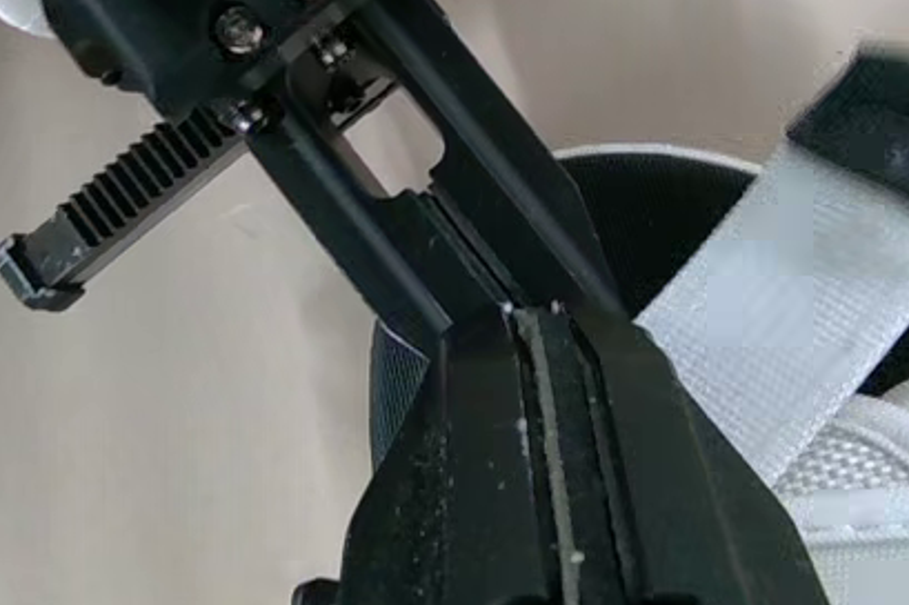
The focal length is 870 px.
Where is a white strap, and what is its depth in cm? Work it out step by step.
Location: (825, 263)
Endpoints: (719, 229), (878, 361)
Apparent size = sqrt((878 - 719)**2 + (361 - 229)**2) = 207 px
Physical size ~ 2.3 cm
Depth = focal length * physical size / apparent size = 870 * 2.3 / 207 = 9.7 cm
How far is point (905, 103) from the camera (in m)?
0.102
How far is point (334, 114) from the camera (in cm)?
12.2
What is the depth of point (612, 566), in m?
0.058
